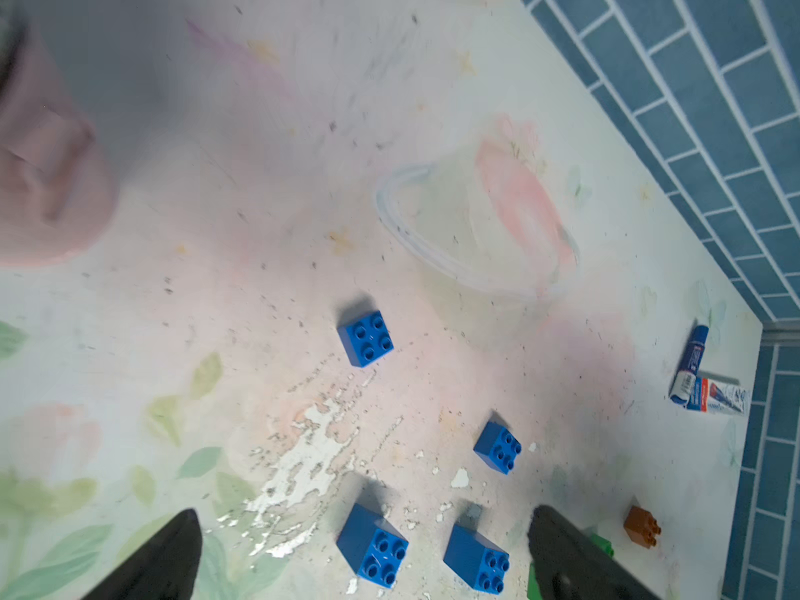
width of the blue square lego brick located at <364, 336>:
3.5cm
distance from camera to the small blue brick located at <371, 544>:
23.4cm
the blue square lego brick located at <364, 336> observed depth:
24.8cm
